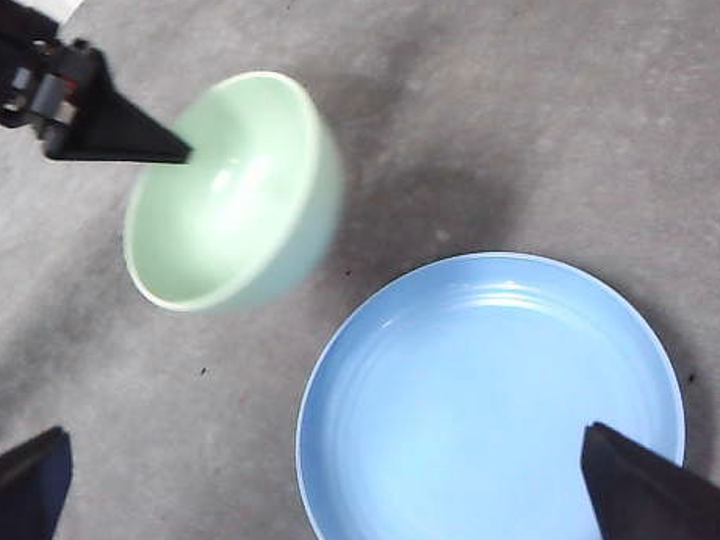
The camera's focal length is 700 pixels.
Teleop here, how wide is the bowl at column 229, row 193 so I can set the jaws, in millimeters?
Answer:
134 mm.
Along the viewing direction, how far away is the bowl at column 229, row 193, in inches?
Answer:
17.0 in.
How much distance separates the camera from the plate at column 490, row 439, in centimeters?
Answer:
37.3 cm.
